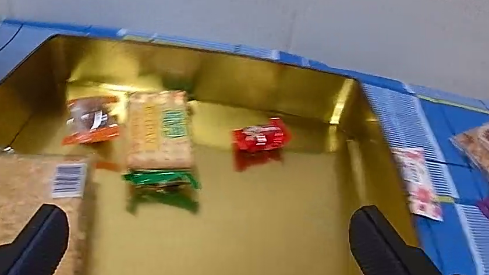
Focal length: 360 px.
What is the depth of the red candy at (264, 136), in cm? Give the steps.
Real size ~ 4.3 cm
Endpoints: (234, 146), (287, 129)
Size in the image = sqrt((287 - 234)**2 + (146 - 129)**2) = 56 px
Distance from the camera = focal length * real size / size in the image = 360 * 4.3 / 56 = 27.6 cm
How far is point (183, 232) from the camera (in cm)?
21.4
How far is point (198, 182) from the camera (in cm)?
24.7
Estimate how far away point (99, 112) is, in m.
0.258
